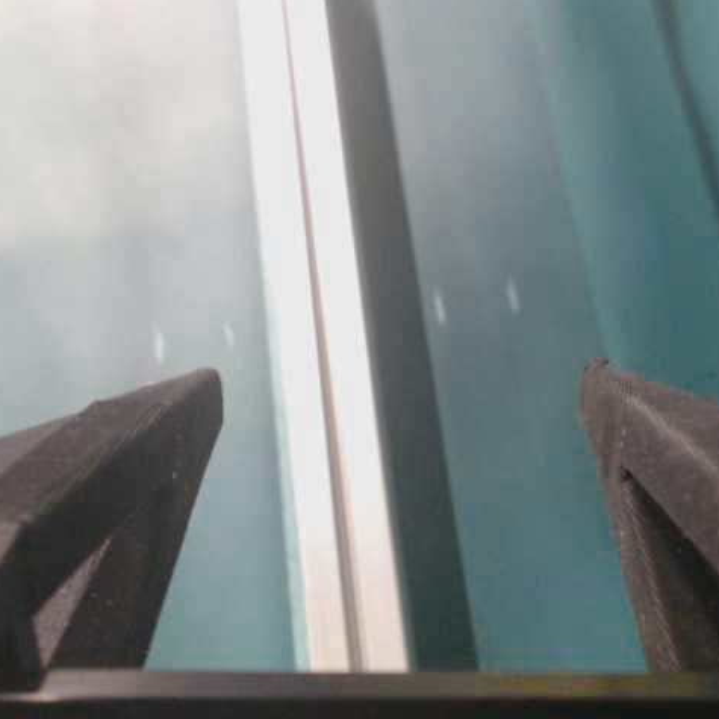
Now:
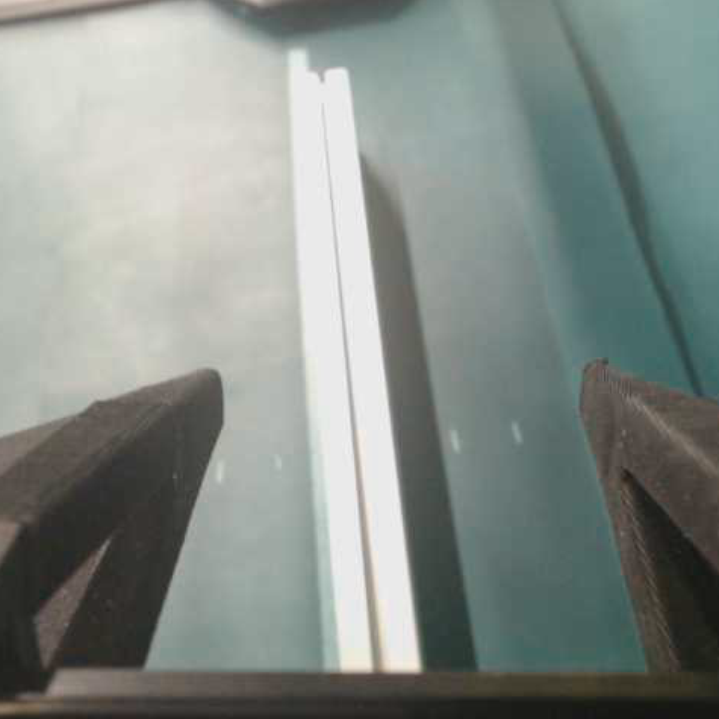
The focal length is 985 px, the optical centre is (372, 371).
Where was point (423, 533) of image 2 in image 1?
[403, 427]
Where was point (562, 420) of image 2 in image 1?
[569, 285]
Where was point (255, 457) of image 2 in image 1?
[202, 333]
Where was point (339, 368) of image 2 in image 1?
[300, 235]
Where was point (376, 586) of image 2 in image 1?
[349, 514]
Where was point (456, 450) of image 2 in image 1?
[442, 323]
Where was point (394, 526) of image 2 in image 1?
[370, 440]
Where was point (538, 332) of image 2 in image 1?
[541, 171]
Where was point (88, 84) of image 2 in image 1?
out of view
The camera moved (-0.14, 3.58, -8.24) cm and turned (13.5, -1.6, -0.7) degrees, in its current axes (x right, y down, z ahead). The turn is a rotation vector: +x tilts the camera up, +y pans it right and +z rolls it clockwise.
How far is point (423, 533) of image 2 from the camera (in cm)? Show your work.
Same point in image 1: (403, 427)
Lens distortion: small
Corrected for the turn = (403, 427) rotated by (-13.5, 1.6, 0.7) degrees = (430, 668)
Disparity in y = 668 - 533 = 135 px
Pixels from centre = 668 - 371 = 297 px
Depth = (focal length × move down - pixels from centre × move ahead) / disparity = (985 × 3.58 - 297 × (-8.24)) / 135 = (3526.3 - (-2447.28)) / 135 = 5973.58 / 135 = 44.2 cm
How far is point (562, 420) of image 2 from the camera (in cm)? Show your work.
Same point in image 1: (569, 285)
Lens distortion: small
Corrected for the turn = (569, 285) rotated by (-13.5, 1.6, 0.7) degrees = (599, 521)
Disparity in y = 521 - 420 = 101 px
Pixels from centre = 521 - 371 = 150 px
Depth = (focal length × move down - pixels from centre × move ahead) / disparity = (985 × 3.58 - 150 × (-8.24)) / 101 = (3526.3 - (-1236)) / 101 = 4762.3 / 101 = 47.2 cm
